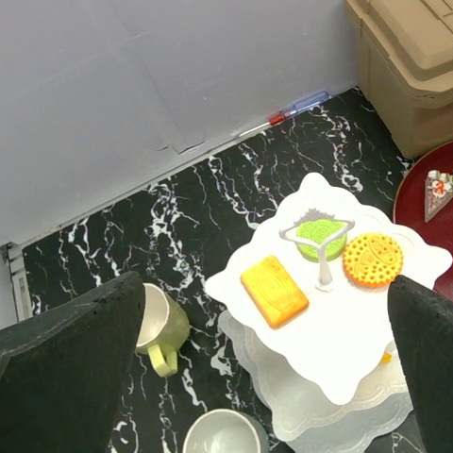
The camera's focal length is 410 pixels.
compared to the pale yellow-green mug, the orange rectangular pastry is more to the right in this shot.
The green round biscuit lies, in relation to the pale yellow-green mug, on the right side of it in the image.
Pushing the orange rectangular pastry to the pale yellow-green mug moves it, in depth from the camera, farther
